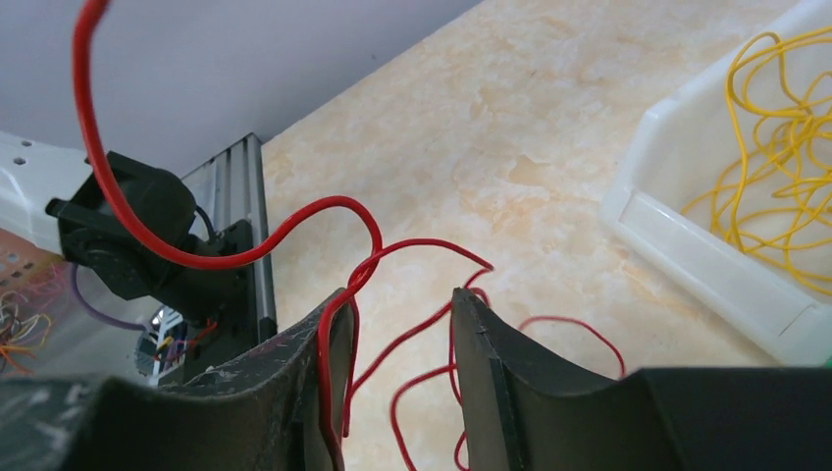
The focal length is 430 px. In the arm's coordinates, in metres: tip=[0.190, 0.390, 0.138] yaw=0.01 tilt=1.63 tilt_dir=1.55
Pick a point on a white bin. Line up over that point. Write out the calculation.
White bin: pixel (683, 149)
Where the gripper would land: (502, 421)
Gap right in the image ≈ 0.133 m
Gap up in the image ≈ 0.105 m
Image right, in the arm's axes = (cos(yaw), sin(yaw)) = (cos(0.01), sin(0.01)) = (1.000, 0.010)
Image up, in the arm's axes = (-sin(yaw), cos(yaw)) = (-0.010, 1.000)
Move = gap right · image right + gap up · image up = 0.133 · (1.000, 0.010) + 0.105 · (-0.010, 1.000) = (0.132, 0.106) m
New position = tip + move = (0.190, 0.390) + (0.132, 0.106) = (0.322, 0.496) m
Length of the move = √(0.132² + 0.106²) = 0.169 m
Lined up already (within 0.02 m)? 0.169 ≥ 0.02, so no
